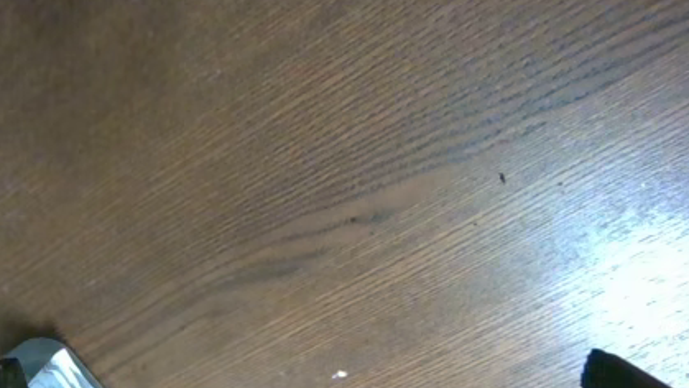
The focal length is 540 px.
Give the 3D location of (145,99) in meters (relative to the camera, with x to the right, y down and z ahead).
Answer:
(-0.091, -0.043, 0.235)

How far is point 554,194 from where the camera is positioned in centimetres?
25.2

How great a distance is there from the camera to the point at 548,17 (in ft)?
0.762

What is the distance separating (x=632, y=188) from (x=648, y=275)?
1.73 inches

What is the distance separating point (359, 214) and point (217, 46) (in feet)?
0.326

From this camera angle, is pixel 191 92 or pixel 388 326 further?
pixel 388 326

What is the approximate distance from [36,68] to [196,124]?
7.8cm

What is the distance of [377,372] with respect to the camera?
0.273 m

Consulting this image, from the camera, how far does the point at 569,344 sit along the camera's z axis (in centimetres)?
27.2

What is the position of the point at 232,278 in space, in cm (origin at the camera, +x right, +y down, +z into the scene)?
(-5.5, 4.2, 25.8)

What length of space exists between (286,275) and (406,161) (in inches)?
3.10

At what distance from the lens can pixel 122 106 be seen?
0.772 feet

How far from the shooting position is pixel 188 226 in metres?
0.250

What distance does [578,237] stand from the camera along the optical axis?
0.846 feet

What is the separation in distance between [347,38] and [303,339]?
0.480ft

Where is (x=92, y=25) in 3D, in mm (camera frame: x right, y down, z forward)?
(-112, -75, 226)

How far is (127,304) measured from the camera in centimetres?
26.0

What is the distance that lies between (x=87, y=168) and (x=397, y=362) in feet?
0.588

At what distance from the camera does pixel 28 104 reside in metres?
0.234

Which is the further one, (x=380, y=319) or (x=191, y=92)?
(x=380, y=319)
